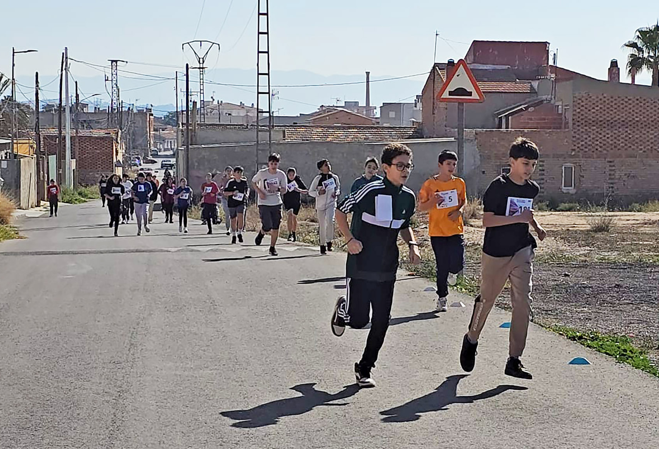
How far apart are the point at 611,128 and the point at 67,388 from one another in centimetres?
4519

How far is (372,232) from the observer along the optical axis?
7394 millimetres

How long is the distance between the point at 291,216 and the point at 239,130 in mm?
47816

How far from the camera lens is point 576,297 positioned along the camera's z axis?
1243 cm

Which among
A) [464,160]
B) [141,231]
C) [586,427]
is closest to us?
[586,427]

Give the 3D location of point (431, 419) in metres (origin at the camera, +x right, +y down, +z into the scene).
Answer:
(0.66, 1.25, 6.52)

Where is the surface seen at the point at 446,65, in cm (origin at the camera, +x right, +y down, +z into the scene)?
(717, -974, 6247)

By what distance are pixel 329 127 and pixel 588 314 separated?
5646 cm

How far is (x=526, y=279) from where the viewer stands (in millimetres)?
7616

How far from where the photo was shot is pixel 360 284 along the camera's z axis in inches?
290

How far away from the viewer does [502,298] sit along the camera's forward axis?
12.6 meters

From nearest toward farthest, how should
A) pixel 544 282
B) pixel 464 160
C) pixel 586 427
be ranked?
pixel 586 427 < pixel 544 282 < pixel 464 160

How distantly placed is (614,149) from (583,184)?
2.40m

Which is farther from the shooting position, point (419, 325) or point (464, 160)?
point (464, 160)

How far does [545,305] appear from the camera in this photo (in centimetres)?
1184

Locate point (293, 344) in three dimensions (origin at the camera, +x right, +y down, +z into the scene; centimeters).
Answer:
(-33, 109, 917)

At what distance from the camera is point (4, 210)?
33.8 m

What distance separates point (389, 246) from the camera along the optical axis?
739 centimetres

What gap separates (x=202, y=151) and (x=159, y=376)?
4666 cm

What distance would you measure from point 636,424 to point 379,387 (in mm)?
1884

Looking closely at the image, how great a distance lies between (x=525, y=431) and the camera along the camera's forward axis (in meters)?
6.23

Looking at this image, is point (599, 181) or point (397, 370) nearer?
point (397, 370)
